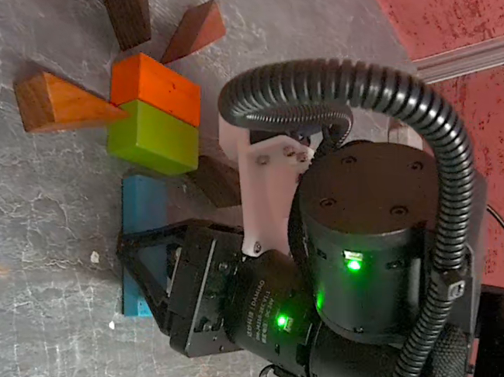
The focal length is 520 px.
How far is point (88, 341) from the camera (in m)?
0.330
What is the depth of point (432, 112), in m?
0.149
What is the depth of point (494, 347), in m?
0.235
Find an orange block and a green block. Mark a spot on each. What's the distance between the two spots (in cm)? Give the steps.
Orange block: at (151, 83), depth ≈ 35.0 cm
Green block: at (157, 141), depth ≈ 35.2 cm
Gap in the image plane ≈ 3.6 cm
Depth gap = 35.2 - 35.0 = 0.2 cm
Distance = √(gap in the image plane² + depth gap²) = √(3.6² + 0.2²) = 3.6 cm
